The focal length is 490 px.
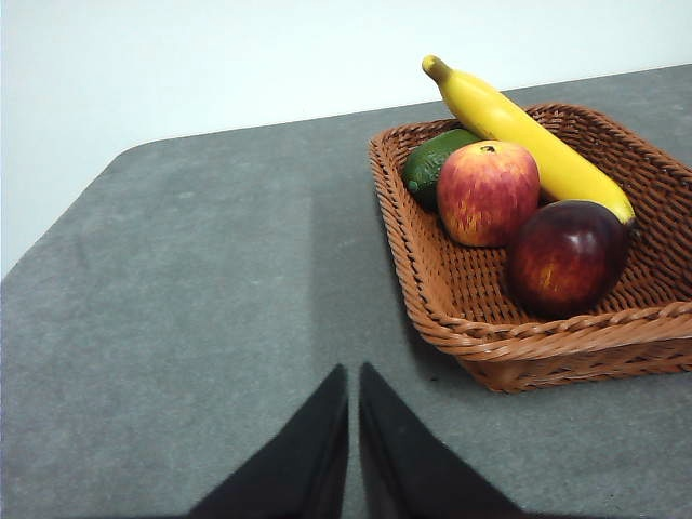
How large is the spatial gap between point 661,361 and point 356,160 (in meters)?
0.384

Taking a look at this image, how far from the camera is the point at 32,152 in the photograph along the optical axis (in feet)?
2.282

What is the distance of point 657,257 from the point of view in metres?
0.310

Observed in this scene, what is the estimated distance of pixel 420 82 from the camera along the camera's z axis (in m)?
0.698

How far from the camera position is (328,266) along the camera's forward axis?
377mm

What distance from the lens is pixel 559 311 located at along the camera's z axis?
26.9cm

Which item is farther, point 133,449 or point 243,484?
point 133,449

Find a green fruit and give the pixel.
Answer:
(436, 164)

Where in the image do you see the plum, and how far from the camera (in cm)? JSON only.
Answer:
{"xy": [568, 257], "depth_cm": 25.3}

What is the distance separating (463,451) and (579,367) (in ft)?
0.226

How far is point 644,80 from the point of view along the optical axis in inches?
26.56

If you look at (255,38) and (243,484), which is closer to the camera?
(243,484)

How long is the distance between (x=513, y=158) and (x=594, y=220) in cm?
8.3

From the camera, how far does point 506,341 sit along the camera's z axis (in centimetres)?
20.4

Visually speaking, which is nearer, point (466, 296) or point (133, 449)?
point (133, 449)

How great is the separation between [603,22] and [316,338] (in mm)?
636

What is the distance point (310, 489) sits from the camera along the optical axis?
7.4cm

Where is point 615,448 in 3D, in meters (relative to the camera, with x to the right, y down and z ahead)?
(0.119, 0.086, 0.224)

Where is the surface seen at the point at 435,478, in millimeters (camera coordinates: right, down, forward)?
(12, 33, 74)
